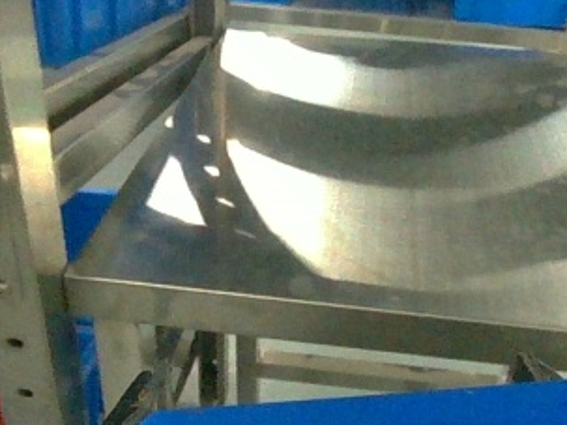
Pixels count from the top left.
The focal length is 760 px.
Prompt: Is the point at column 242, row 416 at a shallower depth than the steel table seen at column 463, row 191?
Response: Yes.

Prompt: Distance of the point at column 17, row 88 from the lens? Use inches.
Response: About 17.7 in from the camera.

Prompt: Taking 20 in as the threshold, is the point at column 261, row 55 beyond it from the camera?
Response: Yes.

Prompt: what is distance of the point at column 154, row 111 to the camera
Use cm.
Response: 81.0 cm, roughly.

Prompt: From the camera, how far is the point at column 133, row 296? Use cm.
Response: Roughly 54.2 cm from the viewpoint.

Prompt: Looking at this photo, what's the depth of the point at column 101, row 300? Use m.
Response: Looks like 0.547 m.

